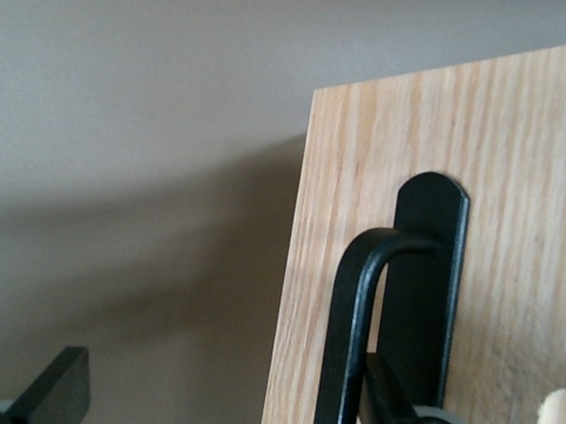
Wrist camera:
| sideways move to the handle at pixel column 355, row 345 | Right 4 cm |
